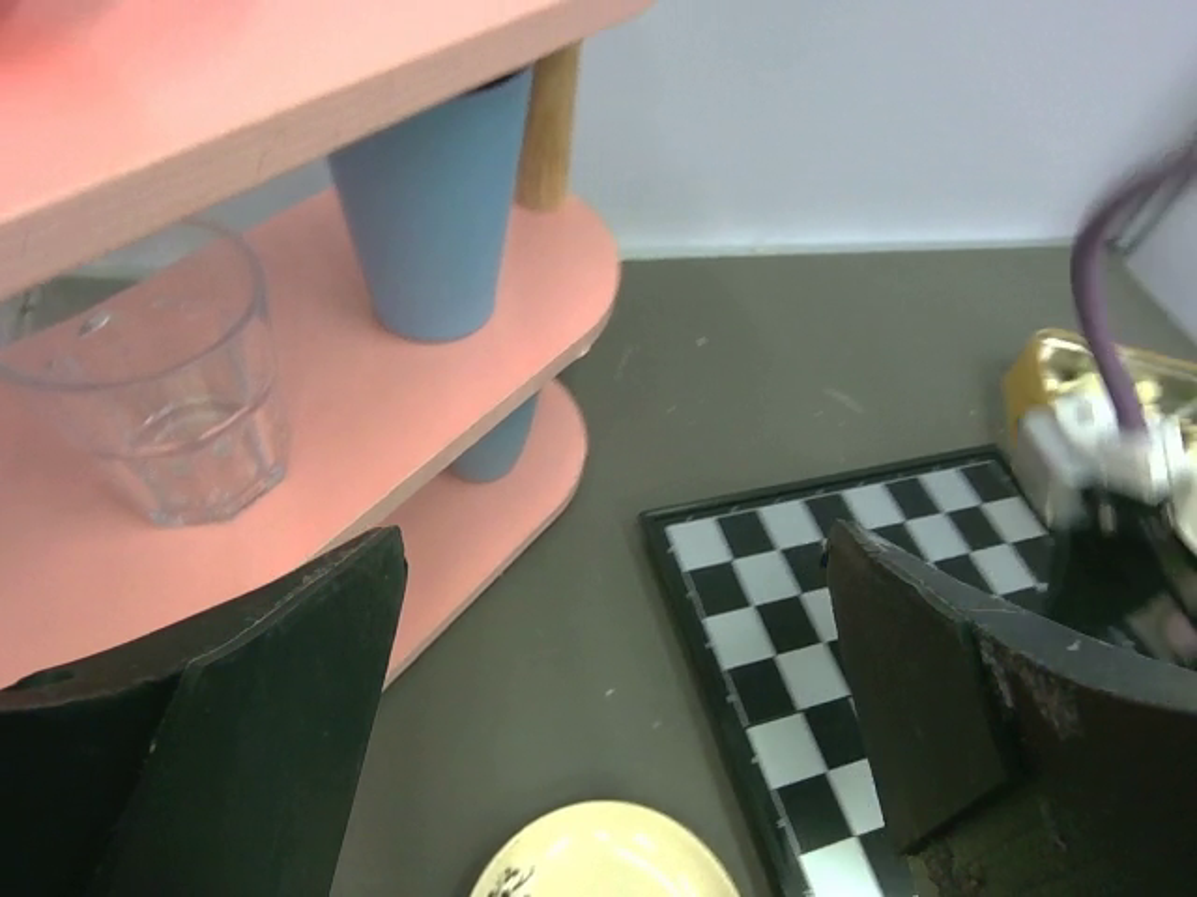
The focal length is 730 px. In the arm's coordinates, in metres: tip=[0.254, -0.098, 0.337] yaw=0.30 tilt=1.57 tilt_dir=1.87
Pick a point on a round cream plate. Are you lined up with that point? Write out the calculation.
Round cream plate: pixel (608, 849)
Spot straight below the gripper: (535, 860)
Offset right in the picture ~ 0.039 m
Offset up in the picture ~ 0.007 m
Picture right, in the arm's axes = (cos(yaw), sin(yaw)) = (cos(0.30), sin(0.30)) = (0.955, 0.296)
Picture up, in the arm's axes = (-sin(yaw), cos(yaw)) = (-0.296, 0.955)
Move = offset right * picture right + offset up * picture up = 0.039 * (0.955, 0.296) + 0.007 * (-0.296, 0.955) = (0.035, 0.018) m
Goal = tip + move = (0.254, -0.098) + (0.035, 0.018) = (0.289, -0.080) m
Length of the move = sqrt(0.035**2 + 0.018**2) = 0.039 m
Lined up (within 0.02 m)? 0.039 >= 0.02, so no
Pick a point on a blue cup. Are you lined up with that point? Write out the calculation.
Blue cup: pixel (425, 187)
Spot straight below the gripper: (535, 860)
Offset right in the picture ~ -0.069 m
Offset up in the picture ~ 0.171 m
Picture right, in the arm's axes = (cos(yaw), sin(yaw)) = (cos(0.30), sin(0.30)) = (0.955, 0.296)
Picture up, in the arm's axes = (-sin(yaw), cos(yaw)) = (-0.296, 0.955)
Move = offset right * picture right + offset up * picture up = -0.069 * (0.955, 0.296) + 0.171 * (-0.296, 0.955) = (-0.117, 0.143) m
Goal = tip + move = (0.254, -0.098) + (-0.117, 0.143) = (0.137, 0.045) m
Length of the move = sqrt((-0.117)**2 + 0.143**2) = 0.185 m
Lined up (within 0.02 m)? 0.185 >= 0.02, so no
